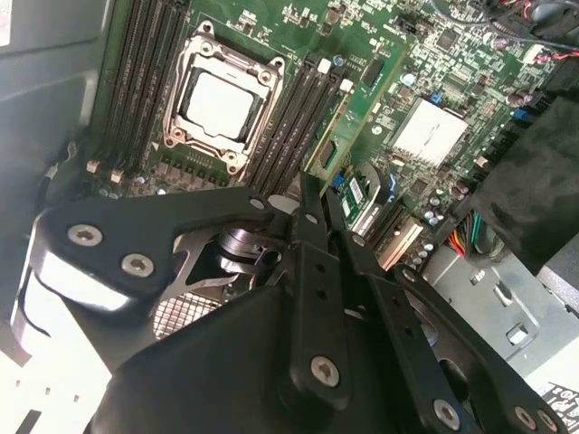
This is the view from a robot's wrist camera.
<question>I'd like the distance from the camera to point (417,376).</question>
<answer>approx. 73 millimetres</answer>
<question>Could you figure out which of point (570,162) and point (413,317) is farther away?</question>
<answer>point (570,162)</answer>
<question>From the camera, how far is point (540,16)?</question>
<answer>approx. 246 millimetres</answer>
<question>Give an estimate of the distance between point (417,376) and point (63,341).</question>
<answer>approx. 73 millimetres</answer>
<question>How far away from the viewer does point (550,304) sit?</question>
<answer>approx. 225 millimetres</answer>
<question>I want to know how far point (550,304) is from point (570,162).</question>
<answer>approx. 90 millimetres</answer>
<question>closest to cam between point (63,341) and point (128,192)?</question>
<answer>point (63,341)</answer>
